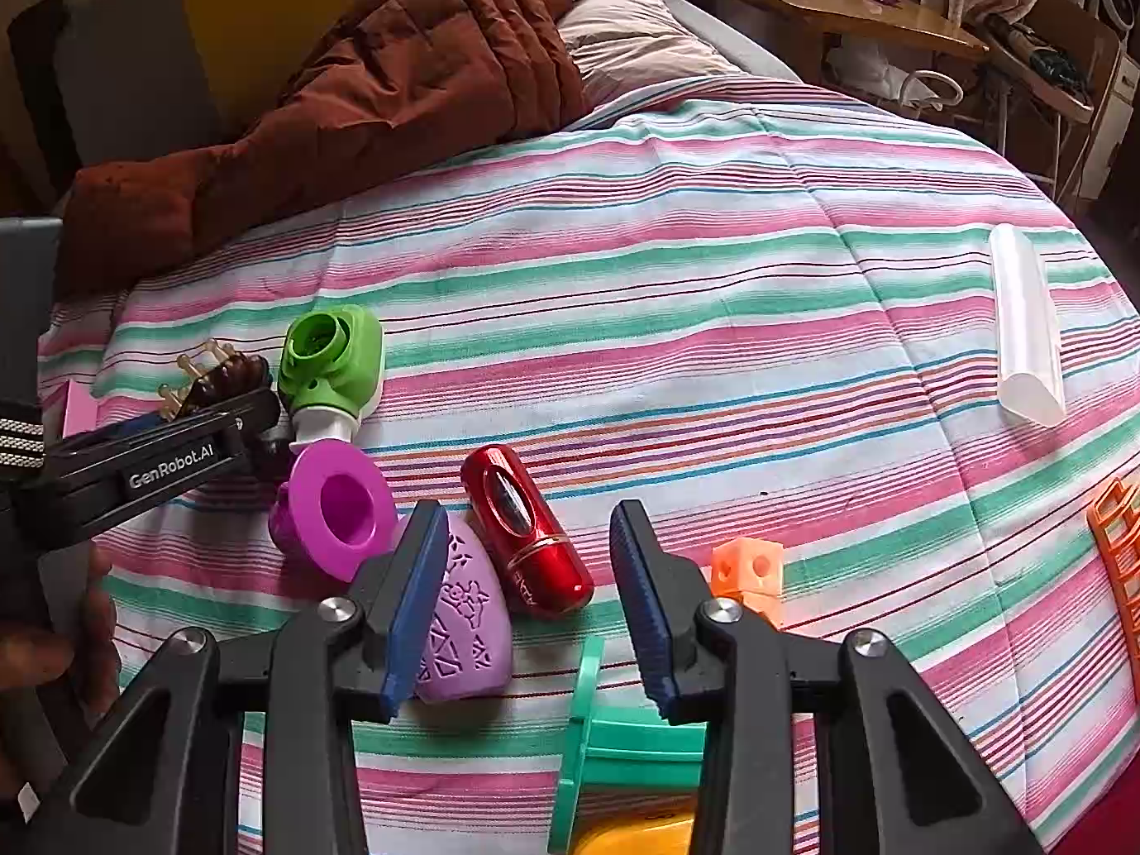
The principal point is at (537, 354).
Operator: How many cm is the red glossy tube from the camera along each axis? The axes are x right, y down, z forward; give signed x, y, z.
Robot: [0.3, 6.3, 16.7]
